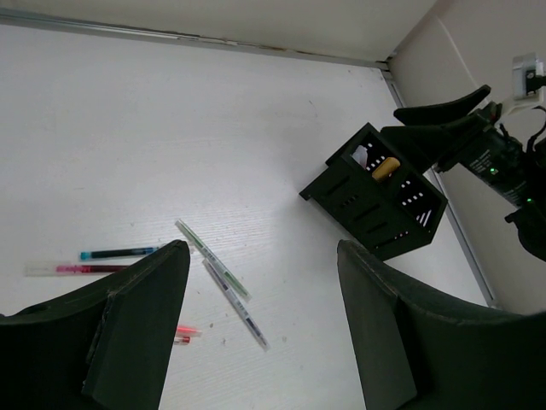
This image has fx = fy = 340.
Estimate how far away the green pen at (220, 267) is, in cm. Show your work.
Real span: about 15.2 cm
Endpoints: (177, 220), (249, 299)
Apparent span = sqrt((249 - 177)^2 + (299 - 220)^2) = 107 px
Distance = focal length * real span / apparent span = 340 * 15.2 / 107 = 48.3 cm
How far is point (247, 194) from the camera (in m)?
0.543
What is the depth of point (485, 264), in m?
0.744
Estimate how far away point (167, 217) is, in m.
0.473
